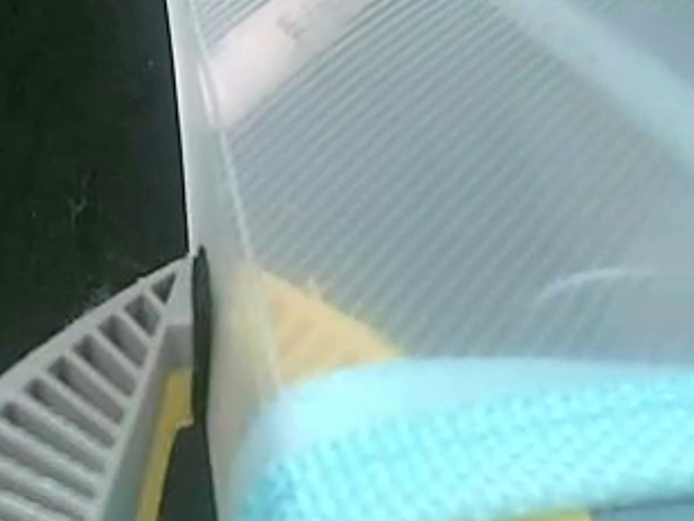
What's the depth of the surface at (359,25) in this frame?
The estimated depth of the surface at (359,25) from the camera is 0.232 metres.
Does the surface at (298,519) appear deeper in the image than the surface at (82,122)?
No
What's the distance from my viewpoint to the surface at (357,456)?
The distance between the lens and the surface at (357,456) is 0.090 metres.
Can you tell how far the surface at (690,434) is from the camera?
The surface at (690,434) lies at roughly 0.099 metres from the camera.
